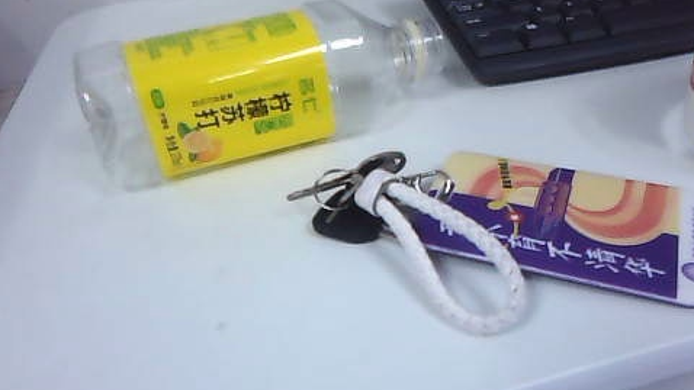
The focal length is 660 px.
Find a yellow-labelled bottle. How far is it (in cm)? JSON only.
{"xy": [189, 102], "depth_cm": 29.1}
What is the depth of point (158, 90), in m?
0.286
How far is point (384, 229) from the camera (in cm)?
26.7
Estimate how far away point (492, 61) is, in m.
0.362
